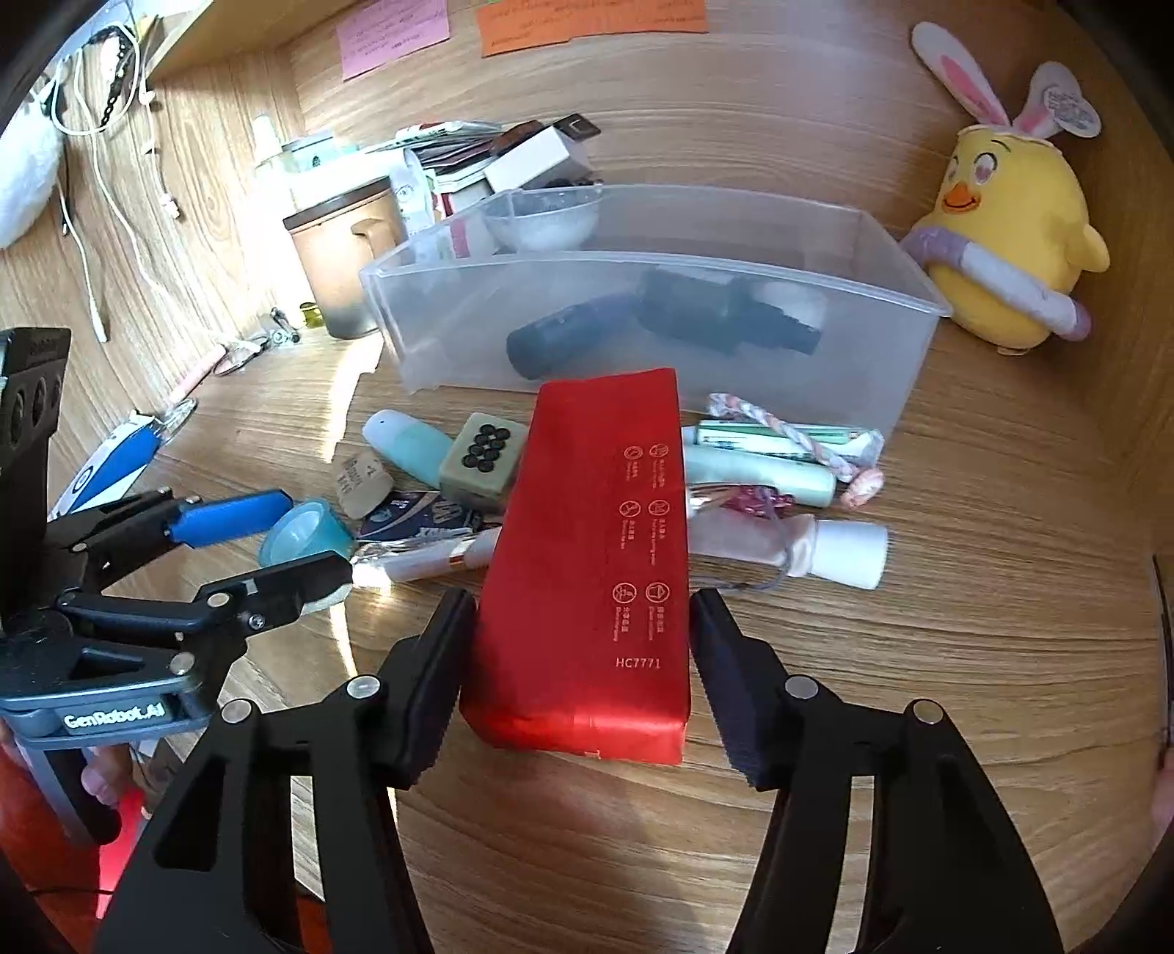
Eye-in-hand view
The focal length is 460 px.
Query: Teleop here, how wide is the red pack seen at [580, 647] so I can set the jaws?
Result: 5.2 cm
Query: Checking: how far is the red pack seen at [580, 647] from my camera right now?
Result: 9.9 cm
